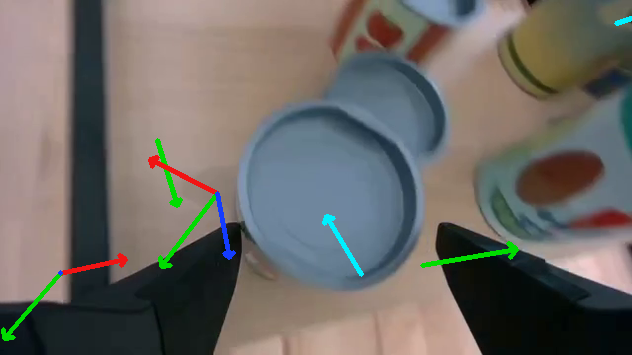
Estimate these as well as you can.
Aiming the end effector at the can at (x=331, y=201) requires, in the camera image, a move up.
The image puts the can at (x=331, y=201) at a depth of 0.10 m.
